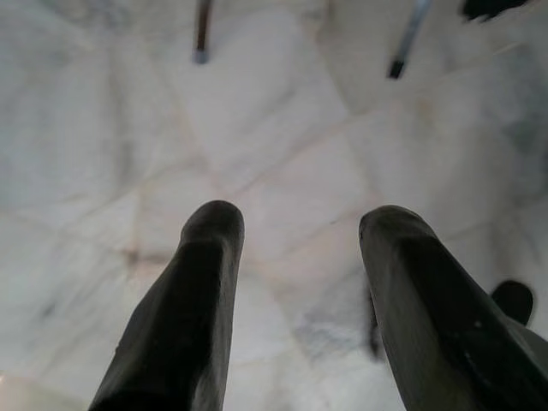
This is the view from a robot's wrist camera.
Point (101, 275) has a depth from the camera of 673 mm.
The image puts point (144, 135) at a depth of 692 mm.
The scene depth at point (257, 143) is 653 mm.
The image puts point (160, 145) at a depth of 678 mm.
The depth of point (41, 177) is 765 mm.
A string stretched from point (461, 81) to point (160, 145) would measure 633 mm.
Taking depth into account, point (101, 275) and point (41, 177) are 283 mm apart.
